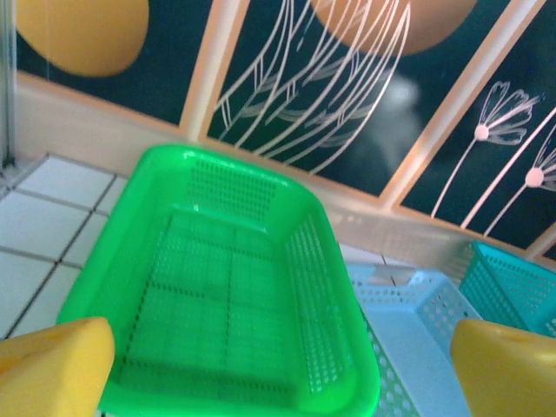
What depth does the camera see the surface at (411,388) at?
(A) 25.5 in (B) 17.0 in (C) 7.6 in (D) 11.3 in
B
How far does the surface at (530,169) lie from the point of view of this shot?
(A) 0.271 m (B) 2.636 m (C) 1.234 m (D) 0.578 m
D
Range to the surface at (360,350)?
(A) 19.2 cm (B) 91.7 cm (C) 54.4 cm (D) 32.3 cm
D
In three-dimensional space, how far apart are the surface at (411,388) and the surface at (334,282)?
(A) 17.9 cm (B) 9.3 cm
A
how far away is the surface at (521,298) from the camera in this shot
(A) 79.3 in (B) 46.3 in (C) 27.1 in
C
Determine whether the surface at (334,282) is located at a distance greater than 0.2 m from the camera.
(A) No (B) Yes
B
